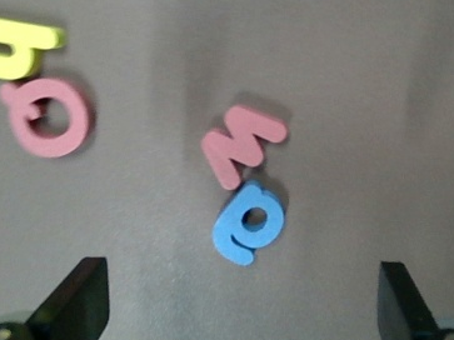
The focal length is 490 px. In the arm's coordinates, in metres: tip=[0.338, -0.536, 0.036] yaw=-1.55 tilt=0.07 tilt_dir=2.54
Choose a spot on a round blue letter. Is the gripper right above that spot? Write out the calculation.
Round blue letter: pixel (249, 223)
Going straight down, the gripper lands at: (252, 241)
Offset right in the picture ≈ -0.002 m
Offset up in the picture ≈ 0.006 m
Picture right, in the arm's axes = (cos(yaw), sin(yaw)) = (cos(-1.55), sin(-1.55)) = (0.021, -1.000)
Picture up, in the arm's axes = (-sin(yaw), cos(yaw)) = (1.000, 0.021)
Move = offset right * picture right + offset up * picture up = -0.002 * (0.021, -1.000) + 0.006 * (1.000, 0.021) = (0.006, 0.002) m
Goal = tip + move = (0.338, -0.536) + (0.006, 0.002) = (0.344, -0.534) m
Distance to move = sqrt(0.006^2 + 0.002^2) = 0.006 m
Lined up (within 0.02 m)? 0.006 < 0.02, so yes
